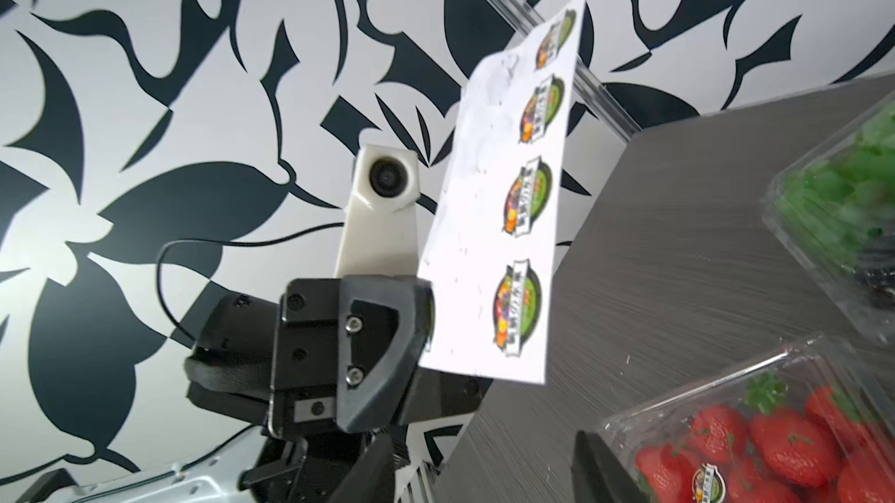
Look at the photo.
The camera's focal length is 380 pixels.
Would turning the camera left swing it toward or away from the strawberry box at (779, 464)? away from
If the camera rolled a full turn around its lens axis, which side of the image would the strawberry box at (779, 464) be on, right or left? right
